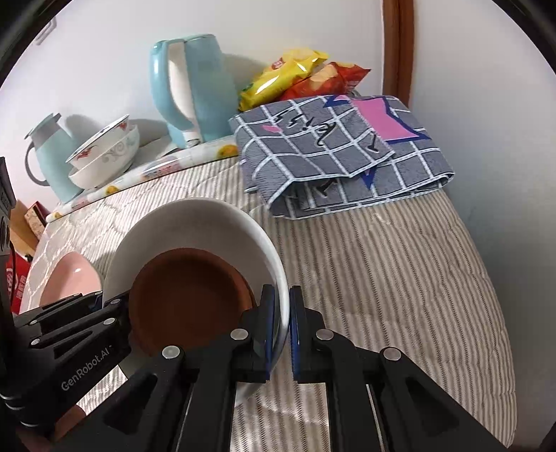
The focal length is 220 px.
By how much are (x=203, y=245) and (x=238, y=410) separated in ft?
0.452

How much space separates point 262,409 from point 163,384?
5.05 inches

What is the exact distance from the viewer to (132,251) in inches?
4.96

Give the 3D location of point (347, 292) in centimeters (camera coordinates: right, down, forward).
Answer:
(6.2, 5.9, 18.2)

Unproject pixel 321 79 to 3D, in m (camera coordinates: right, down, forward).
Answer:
(0.063, -0.216, 0.265)

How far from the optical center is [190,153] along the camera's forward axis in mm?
314

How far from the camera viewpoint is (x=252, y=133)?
25.1 centimetres

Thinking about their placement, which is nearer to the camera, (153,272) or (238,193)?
(153,272)

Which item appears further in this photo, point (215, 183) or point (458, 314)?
point (215, 183)

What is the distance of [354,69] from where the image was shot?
27.7cm

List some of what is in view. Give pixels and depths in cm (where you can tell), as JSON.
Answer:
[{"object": "yellow snack packet", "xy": [284, 78], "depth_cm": 31.7}, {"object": "brown bowl", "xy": [192, 295], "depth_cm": 11.8}, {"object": "folded grey checked cloth", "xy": [341, 149], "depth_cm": 25.5}, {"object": "pale blue jug", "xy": [50, 153]}, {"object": "striped quilted cover", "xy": [384, 277], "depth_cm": 18.4}]

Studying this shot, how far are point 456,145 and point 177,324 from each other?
49.0cm

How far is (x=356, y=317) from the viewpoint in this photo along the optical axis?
0.167 m

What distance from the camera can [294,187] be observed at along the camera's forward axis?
243 millimetres

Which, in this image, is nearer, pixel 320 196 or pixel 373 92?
pixel 320 196

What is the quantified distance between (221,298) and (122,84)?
1.788 feet

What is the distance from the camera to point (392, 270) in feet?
0.614
